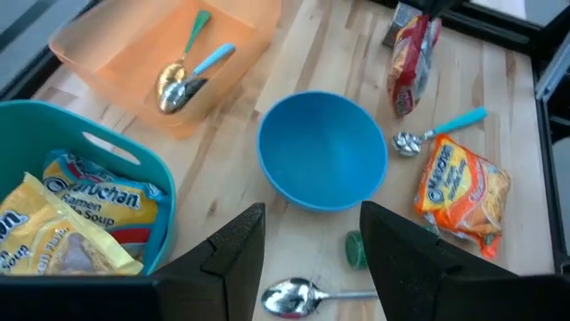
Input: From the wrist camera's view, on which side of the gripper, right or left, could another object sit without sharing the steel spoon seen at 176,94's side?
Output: right
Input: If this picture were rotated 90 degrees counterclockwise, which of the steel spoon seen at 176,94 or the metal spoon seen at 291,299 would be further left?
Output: the steel spoon
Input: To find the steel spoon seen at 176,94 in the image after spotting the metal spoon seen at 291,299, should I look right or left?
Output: left
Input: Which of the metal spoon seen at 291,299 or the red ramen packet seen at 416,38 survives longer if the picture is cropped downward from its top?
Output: the metal spoon
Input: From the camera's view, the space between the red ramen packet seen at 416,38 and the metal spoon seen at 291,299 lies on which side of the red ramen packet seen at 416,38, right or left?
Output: left
